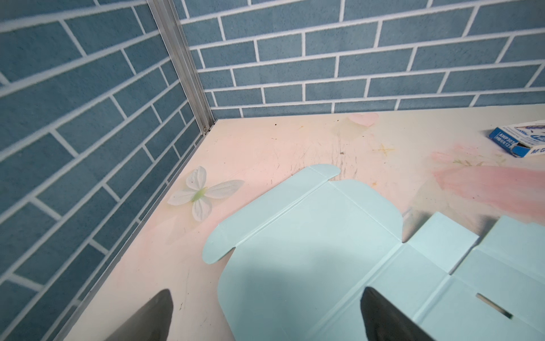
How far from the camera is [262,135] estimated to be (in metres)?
0.382

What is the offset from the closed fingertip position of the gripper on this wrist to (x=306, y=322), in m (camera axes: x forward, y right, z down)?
(0.072, 0.037, 0.060)

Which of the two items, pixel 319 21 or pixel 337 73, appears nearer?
pixel 319 21

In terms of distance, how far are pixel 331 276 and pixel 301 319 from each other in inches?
1.86

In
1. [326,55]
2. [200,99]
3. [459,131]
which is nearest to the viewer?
[459,131]

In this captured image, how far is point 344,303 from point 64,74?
392 millimetres

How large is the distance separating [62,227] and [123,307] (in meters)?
0.129

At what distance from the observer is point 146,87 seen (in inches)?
13.58

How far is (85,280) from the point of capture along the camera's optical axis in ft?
0.860

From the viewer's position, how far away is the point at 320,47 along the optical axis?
1.182ft

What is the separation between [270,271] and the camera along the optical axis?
20.2cm

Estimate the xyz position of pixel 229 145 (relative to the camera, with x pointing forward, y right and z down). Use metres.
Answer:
(0.376, -0.071, -0.074)

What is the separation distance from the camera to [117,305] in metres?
0.204

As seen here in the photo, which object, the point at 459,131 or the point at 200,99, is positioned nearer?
the point at 459,131

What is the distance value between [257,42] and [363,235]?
0.377m

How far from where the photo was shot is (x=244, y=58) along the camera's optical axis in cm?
40.3

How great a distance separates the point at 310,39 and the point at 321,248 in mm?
351

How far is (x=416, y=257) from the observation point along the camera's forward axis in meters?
0.188

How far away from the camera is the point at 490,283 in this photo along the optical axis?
0.165m

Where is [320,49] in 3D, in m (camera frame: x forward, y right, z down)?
(0.362, 0.104, -0.241)

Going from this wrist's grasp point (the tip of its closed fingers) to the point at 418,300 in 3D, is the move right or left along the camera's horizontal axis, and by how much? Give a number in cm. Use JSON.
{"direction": "right", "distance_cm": 13.3}

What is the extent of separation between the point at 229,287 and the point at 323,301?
0.093 meters

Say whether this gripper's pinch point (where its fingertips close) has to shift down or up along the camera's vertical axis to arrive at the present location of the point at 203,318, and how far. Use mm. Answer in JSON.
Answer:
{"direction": "down", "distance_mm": 66}

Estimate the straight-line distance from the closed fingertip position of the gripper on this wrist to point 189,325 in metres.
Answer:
0.132

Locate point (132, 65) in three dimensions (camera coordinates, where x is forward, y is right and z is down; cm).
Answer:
(31.8, -22.0, -18.8)

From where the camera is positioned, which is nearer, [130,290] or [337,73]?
[130,290]

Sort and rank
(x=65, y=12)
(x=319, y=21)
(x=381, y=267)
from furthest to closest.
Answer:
(x=319, y=21), (x=65, y=12), (x=381, y=267)
